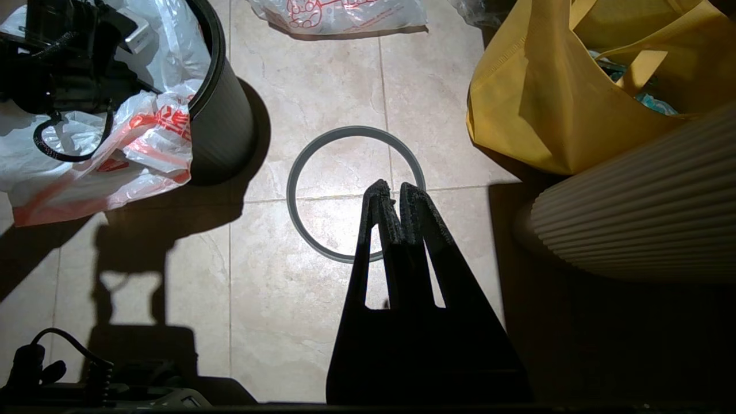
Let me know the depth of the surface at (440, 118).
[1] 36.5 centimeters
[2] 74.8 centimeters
[2]
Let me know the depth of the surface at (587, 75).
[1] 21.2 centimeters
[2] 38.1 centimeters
[2]
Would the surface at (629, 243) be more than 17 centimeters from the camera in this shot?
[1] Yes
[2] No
[1]
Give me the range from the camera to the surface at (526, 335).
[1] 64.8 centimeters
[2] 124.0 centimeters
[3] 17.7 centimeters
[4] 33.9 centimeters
[1]
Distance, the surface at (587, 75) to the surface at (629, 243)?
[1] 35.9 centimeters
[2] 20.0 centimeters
[2]
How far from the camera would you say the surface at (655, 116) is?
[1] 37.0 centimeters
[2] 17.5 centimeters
[1]
